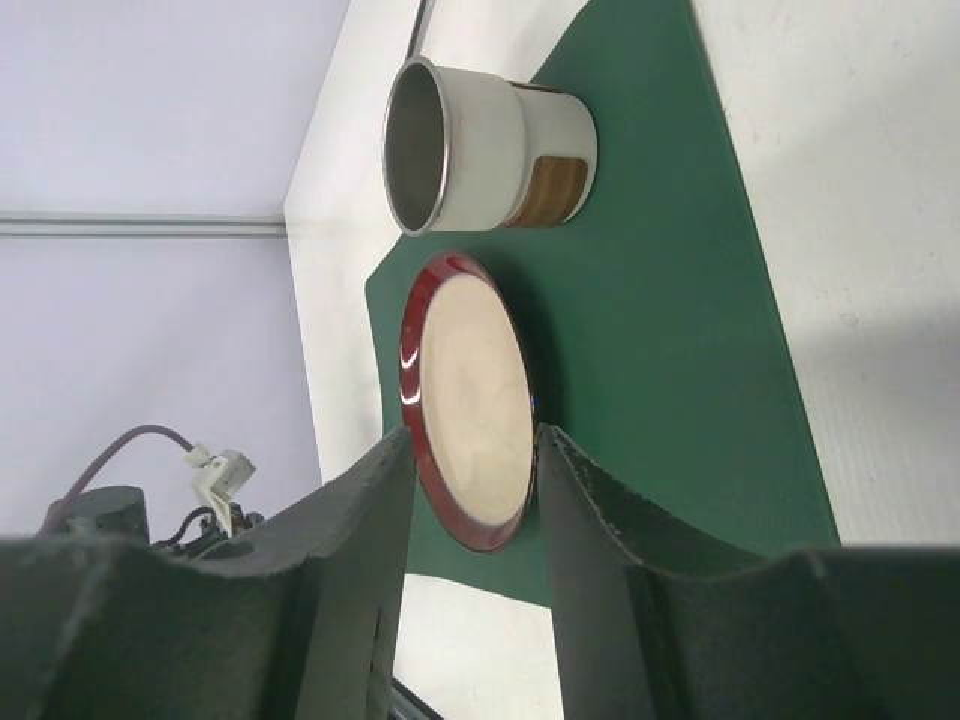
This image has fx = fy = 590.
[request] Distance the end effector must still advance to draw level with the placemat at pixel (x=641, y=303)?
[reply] ~10.7 centimeters
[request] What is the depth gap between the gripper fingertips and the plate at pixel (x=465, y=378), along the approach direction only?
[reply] ~17.1 centimeters
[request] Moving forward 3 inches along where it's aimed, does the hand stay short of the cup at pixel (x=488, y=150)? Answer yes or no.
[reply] yes
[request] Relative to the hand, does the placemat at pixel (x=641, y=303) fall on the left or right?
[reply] right
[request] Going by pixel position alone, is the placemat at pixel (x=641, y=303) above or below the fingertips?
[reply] above
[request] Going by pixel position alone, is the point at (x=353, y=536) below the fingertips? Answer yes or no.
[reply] yes
